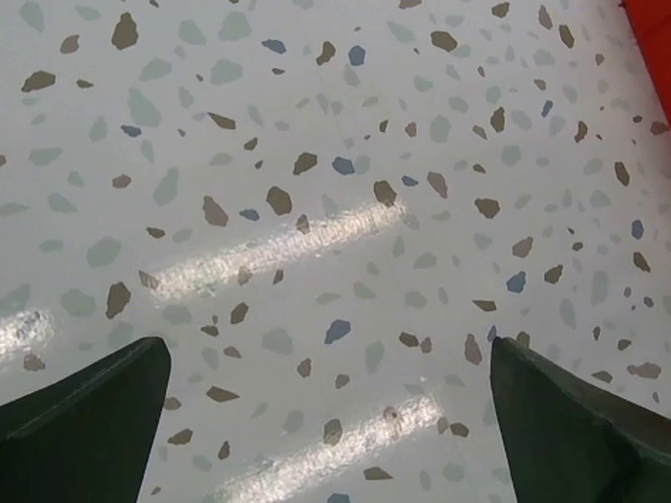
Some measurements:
the surface at (x=439, y=502) z distance from camera (metres)	0.339
the surface at (x=439, y=502) to the surface at (x=94, y=394) dist (metres)	0.289
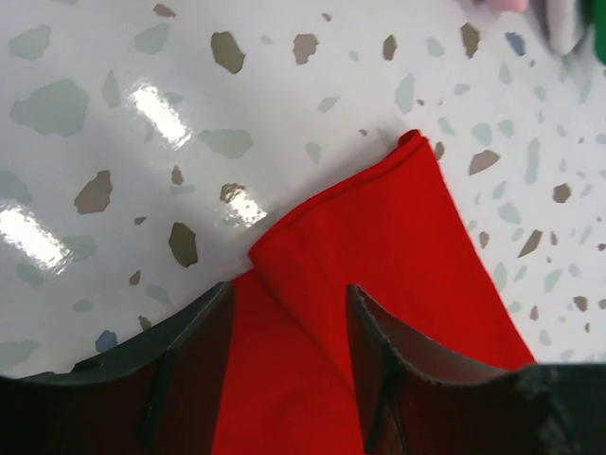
the surface at (x=214, y=377) z distance from camera (metres)	0.112
the surface at (x=282, y=27) to the surface at (x=524, y=305) dist (metres)	0.240
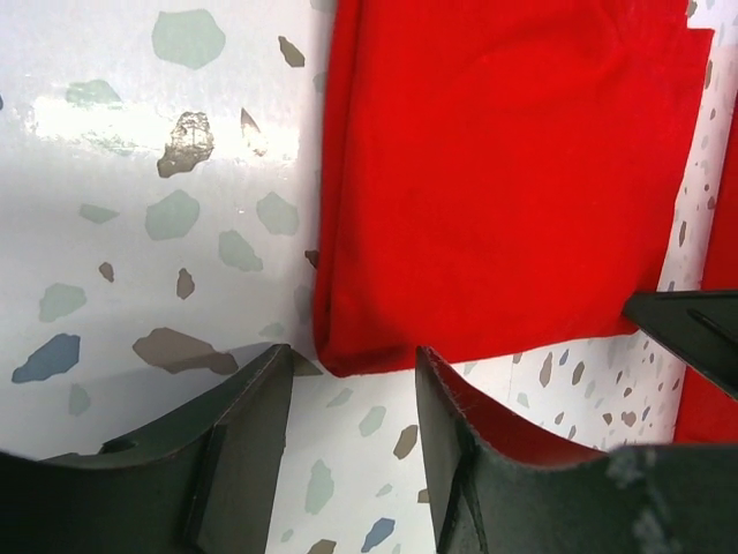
the surface at (x=512, y=240) z distance from camera (metres)	0.191
the surface at (x=519, y=200) to the surface at (x=674, y=126) dist (metres)	0.139
